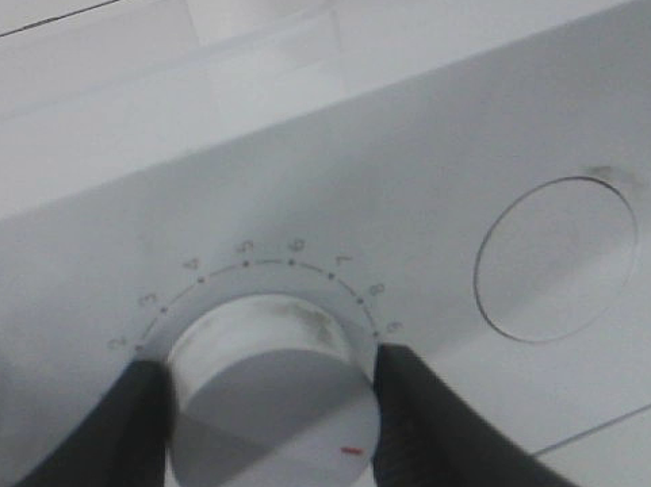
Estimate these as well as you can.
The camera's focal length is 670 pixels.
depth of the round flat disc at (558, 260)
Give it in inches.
~5.3 inches

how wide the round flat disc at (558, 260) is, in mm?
~35 millimeters

